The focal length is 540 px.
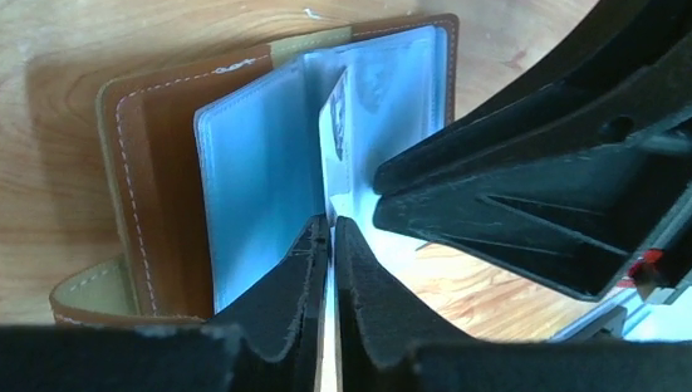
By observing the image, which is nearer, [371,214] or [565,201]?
[565,201]

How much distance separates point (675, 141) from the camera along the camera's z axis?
0.475ft

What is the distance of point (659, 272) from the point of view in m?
0.176

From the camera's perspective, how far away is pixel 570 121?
0.515ft

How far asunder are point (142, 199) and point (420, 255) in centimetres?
15.8

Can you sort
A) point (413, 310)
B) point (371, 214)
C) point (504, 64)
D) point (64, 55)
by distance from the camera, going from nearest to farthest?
point (413, 310)
point (64, 55)
point (371, 214)
point (504, 64)

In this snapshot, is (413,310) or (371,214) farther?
(371,214)

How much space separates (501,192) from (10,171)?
0.441ft

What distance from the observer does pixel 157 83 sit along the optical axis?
0.432 ft

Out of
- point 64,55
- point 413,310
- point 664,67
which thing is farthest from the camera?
point 664,67

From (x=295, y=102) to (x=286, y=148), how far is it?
0.047 ft

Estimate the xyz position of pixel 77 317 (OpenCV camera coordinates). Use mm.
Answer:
(-64, 29, 130)

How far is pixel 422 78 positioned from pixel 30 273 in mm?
147

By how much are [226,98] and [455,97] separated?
138mm

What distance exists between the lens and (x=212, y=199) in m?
0.139

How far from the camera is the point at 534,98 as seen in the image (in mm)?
176

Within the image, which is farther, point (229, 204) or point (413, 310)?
point (229, 204)

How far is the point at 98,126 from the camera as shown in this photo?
128 millimetres

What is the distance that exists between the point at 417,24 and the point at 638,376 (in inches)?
7.44

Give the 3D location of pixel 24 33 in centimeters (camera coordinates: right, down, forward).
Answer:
(-7.0, -3.5, 11.3)

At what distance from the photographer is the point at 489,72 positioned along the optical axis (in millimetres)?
266

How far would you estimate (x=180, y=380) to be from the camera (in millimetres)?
32

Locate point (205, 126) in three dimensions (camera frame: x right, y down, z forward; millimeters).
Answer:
(-35, -17, 132)
